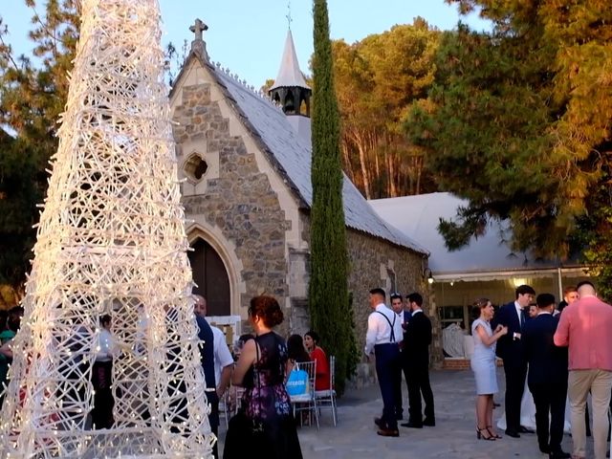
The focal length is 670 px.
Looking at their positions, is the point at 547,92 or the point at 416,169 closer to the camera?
the point at 547,92

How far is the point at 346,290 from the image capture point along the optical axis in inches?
466

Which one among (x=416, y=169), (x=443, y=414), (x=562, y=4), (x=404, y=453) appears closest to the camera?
(x=404, y=453)

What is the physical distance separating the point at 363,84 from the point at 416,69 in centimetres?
328

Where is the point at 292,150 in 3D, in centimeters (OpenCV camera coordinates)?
(-31, -176, 1500)

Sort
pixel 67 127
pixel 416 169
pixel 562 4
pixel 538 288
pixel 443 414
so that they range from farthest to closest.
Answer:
1. pixel 416 169
2. pixel 538 288
3. pixel 562 4
4. pixel 443 414
5. pixel 67 127

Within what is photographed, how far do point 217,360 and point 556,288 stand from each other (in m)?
13.9

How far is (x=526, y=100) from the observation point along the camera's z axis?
12789 mm

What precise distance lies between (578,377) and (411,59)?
24454mm

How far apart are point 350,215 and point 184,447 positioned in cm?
991

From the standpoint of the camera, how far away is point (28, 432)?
183 inches

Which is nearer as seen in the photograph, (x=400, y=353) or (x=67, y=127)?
(x=67, y=127)

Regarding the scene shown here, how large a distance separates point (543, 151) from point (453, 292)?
8.35 m

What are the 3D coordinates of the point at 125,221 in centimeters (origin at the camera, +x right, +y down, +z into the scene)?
(-148, -7, 554)

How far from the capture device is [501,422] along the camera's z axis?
323 inches

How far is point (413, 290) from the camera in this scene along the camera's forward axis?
18.1 m

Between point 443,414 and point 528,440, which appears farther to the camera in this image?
point 443,414

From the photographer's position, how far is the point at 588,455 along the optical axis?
6.53 metres

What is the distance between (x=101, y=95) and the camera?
5469mm

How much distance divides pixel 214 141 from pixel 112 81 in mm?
7602

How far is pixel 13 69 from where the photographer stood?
16547 millimetres

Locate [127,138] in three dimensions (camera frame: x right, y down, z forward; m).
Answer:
(-1.47, -0.75, 5.54)

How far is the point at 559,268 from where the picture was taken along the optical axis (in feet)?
54.5
